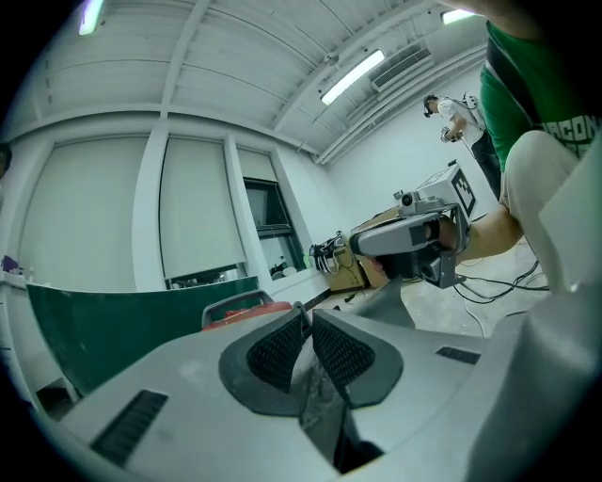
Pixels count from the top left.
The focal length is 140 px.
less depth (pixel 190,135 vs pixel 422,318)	pixel 422,318
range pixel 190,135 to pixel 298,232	2.1 m
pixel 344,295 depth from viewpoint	1.5 m
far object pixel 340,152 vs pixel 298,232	pixel 340,152
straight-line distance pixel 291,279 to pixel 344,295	0.6 m
